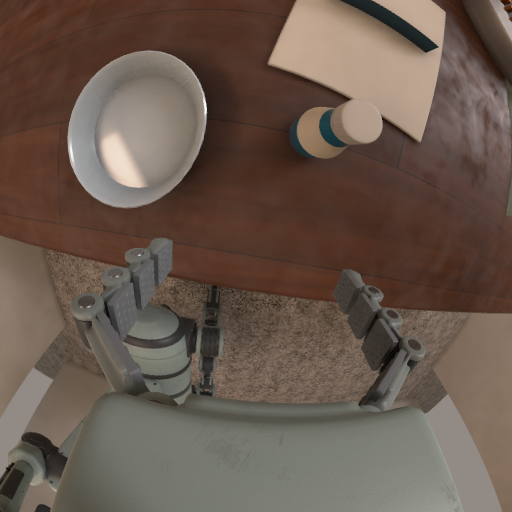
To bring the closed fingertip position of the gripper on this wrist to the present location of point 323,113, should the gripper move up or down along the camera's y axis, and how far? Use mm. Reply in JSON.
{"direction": "up", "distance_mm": 97}

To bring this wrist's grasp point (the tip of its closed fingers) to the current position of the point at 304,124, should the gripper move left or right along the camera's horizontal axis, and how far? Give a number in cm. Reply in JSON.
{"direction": "right", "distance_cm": 3.3}

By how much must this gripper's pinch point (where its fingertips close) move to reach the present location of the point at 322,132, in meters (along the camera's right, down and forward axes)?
(0.040, -0.084, -0.030)

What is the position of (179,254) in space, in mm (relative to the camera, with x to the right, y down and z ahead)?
(-84, -2, 236)

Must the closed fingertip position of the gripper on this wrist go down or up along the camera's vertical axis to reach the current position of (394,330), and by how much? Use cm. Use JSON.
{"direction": "down", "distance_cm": 2.8}

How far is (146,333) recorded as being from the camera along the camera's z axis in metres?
0.493

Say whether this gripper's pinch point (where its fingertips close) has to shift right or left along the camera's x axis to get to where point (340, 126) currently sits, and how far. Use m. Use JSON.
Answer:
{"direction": "right", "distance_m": 0.040}

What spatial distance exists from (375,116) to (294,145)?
0.321ft

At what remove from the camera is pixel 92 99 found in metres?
0.143

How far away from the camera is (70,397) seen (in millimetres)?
1219

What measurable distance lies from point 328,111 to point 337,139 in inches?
0.82

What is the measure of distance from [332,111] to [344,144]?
0.022 m

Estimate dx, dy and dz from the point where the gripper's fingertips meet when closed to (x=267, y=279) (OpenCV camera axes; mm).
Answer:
(12, 17, 101)

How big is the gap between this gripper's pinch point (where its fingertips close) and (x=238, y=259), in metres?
0.092

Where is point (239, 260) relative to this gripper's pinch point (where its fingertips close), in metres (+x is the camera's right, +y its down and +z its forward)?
(-0.019, -0.004, 0.091)

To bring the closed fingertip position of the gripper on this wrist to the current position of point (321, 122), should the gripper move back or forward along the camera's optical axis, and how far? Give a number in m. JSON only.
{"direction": "back", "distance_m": 0.033}

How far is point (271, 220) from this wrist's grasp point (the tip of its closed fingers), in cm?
8.6

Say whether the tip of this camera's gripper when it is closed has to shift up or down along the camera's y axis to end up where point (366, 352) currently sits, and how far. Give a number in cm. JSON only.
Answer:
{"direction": "down", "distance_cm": 4.2}

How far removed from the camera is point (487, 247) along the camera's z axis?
0.236 m

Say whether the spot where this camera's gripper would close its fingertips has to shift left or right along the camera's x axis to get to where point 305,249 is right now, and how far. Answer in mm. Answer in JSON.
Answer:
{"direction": "right", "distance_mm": 51}
